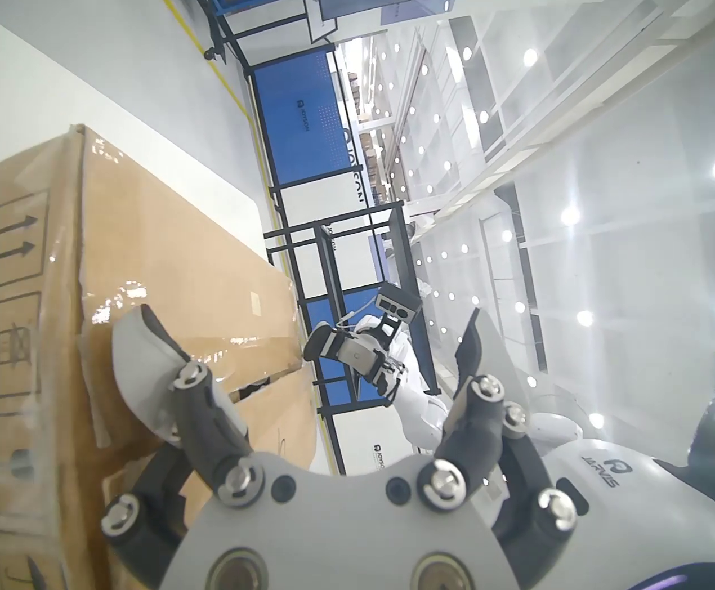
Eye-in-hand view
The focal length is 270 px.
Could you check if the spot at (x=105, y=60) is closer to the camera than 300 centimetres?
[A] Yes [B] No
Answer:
[A] Yes
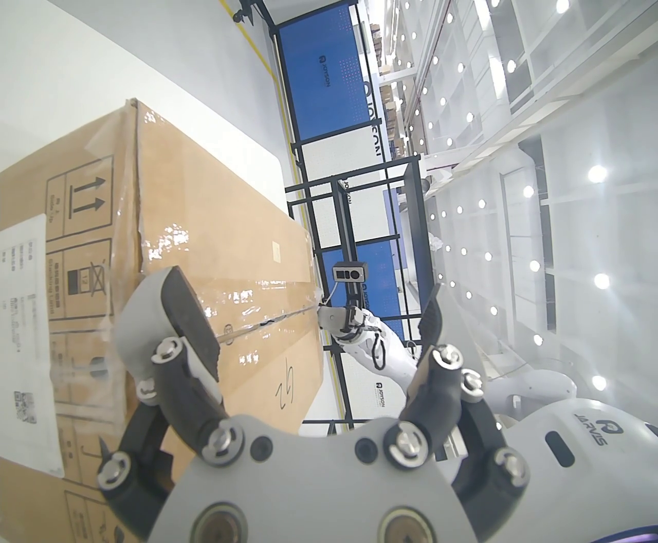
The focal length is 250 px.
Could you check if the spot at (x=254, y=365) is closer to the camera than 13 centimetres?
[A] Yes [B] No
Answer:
[B] No
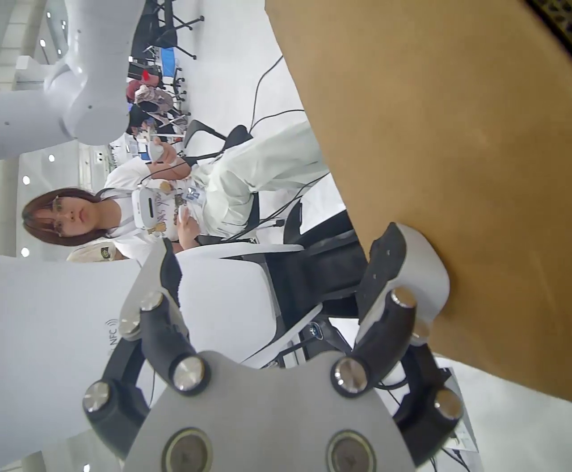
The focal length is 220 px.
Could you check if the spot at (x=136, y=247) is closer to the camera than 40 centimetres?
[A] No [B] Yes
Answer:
[A] No
